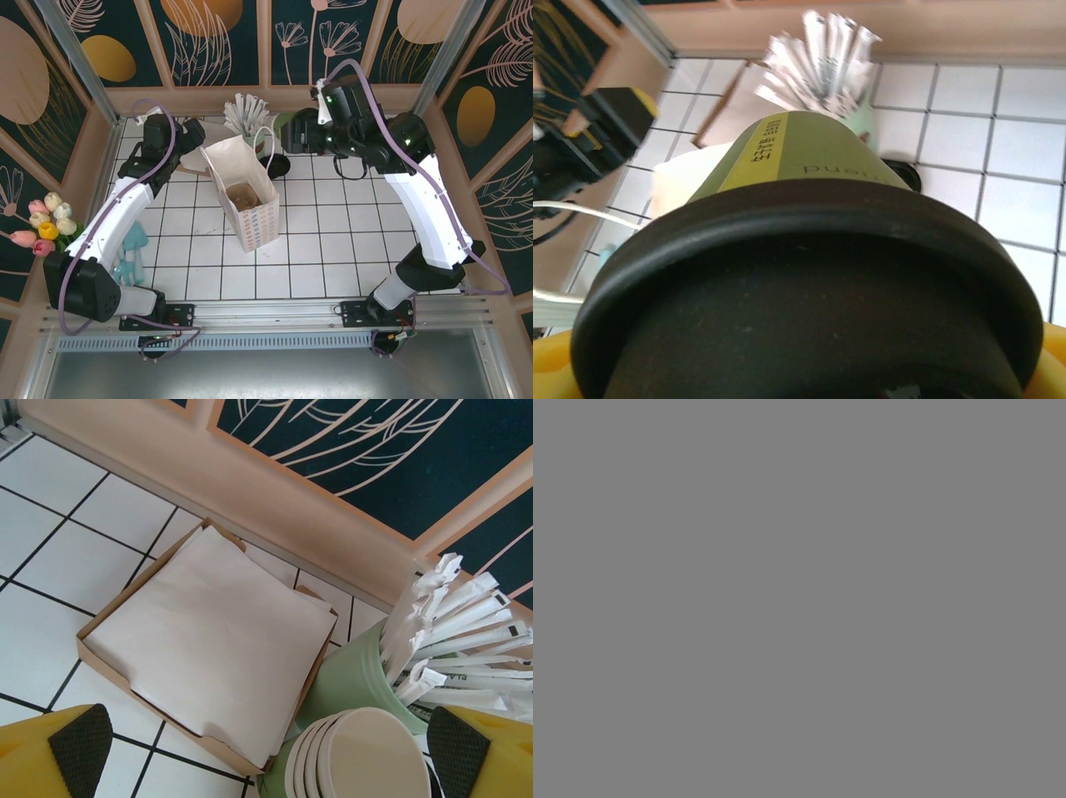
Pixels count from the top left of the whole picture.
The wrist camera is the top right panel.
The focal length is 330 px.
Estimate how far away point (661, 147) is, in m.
0.721
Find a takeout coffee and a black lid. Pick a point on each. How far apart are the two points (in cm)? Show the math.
Takeout coffee: at (808, 158), depth ~ 8.0 cm
Black lid: at (808, 283), depth ~ 5.3 cm
Difference across the image ~ 2.4 cm
Depth difference = 8.0 - 5.3 = 2.7 cm
Total distance = sqrt(difference across the image**2 + depth difference**2) = sqrt(2.4**2 + 2.7**2) = 3.6 cm
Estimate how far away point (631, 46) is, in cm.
77.2
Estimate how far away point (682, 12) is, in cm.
71.1
